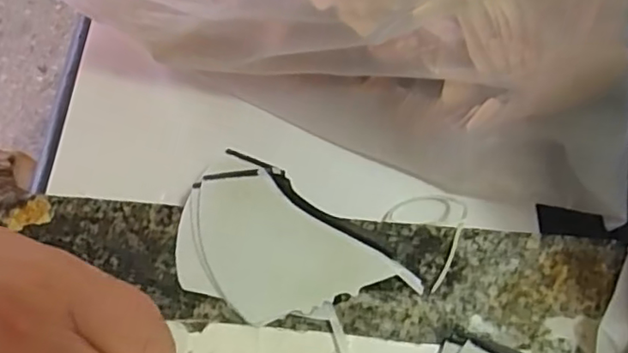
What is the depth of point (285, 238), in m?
0.27
